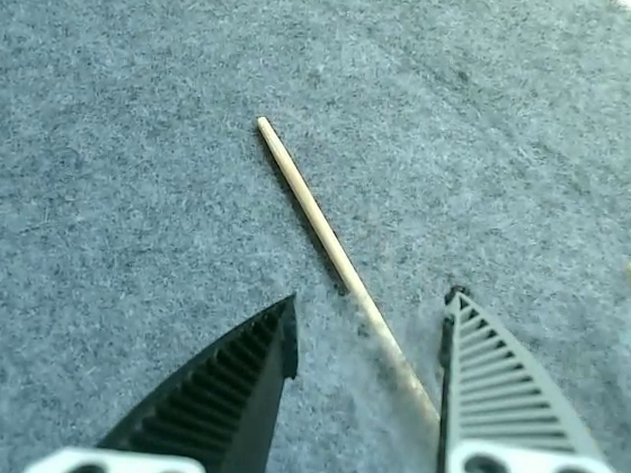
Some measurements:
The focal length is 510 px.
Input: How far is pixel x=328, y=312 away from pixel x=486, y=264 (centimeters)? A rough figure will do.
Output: about 6 cm
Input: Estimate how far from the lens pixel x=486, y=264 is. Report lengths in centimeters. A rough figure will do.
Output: about 19 cm
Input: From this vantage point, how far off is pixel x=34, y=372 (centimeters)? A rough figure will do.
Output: about 18 cm
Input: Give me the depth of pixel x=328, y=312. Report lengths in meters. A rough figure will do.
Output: about 0.19 m
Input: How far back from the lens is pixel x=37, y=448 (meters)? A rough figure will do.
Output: about 0.17 m
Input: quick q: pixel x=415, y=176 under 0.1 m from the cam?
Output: no
